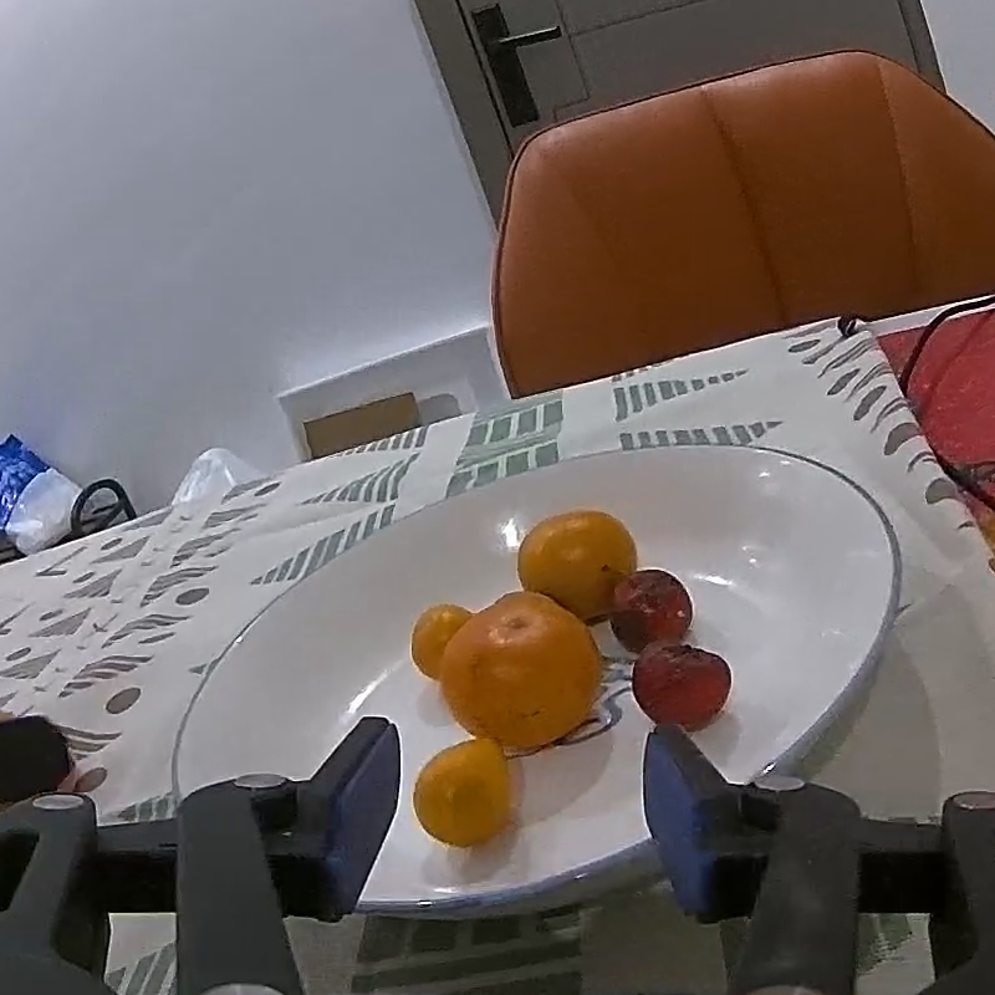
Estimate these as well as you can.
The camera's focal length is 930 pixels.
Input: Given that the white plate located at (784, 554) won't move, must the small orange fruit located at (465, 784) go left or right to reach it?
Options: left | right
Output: right
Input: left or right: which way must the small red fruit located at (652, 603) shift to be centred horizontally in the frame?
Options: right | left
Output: left
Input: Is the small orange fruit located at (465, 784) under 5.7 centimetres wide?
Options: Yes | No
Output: Yes
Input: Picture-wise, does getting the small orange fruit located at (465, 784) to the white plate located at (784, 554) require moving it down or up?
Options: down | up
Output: up
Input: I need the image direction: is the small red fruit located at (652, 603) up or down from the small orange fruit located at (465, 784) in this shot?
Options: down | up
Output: up
